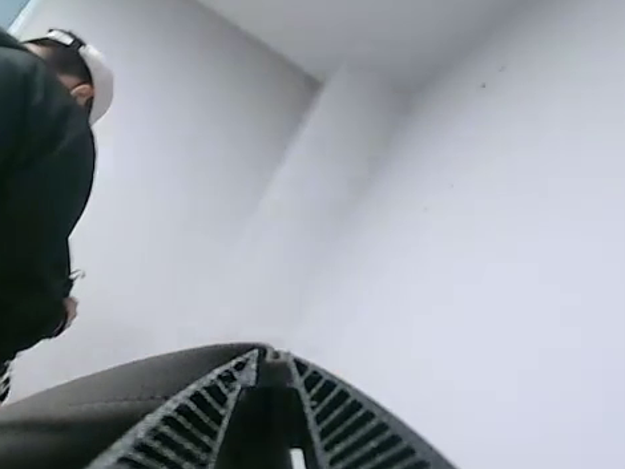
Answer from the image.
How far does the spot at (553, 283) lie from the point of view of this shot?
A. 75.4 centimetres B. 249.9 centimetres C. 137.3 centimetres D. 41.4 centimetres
A
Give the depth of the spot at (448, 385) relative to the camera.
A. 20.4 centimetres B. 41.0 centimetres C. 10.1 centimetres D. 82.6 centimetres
D
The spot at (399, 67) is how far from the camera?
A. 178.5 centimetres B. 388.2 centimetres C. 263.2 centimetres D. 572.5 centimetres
A
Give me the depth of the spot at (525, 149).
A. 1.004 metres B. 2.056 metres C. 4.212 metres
A
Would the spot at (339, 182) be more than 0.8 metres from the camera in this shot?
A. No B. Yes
B
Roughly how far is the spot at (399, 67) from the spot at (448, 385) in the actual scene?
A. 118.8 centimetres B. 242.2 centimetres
A
